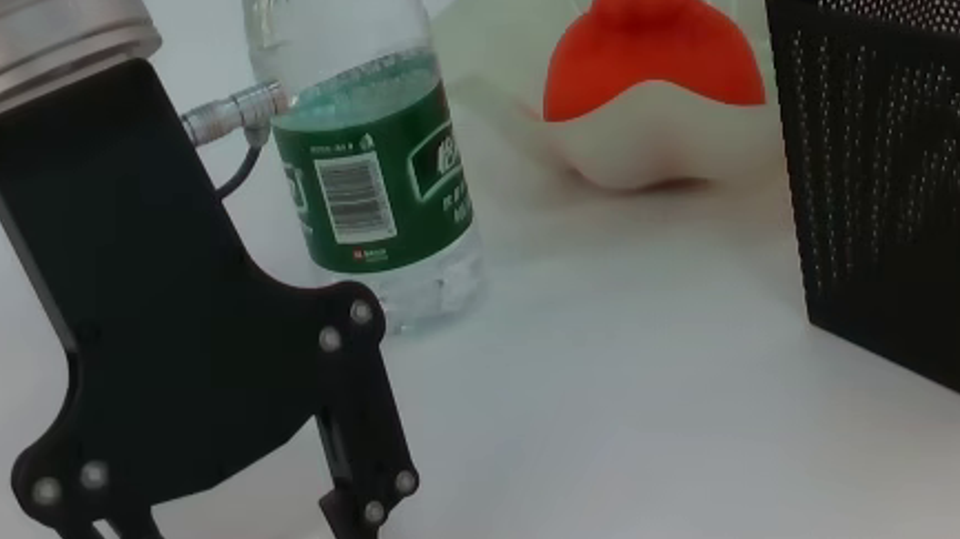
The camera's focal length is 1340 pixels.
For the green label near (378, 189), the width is 5.6 cm.
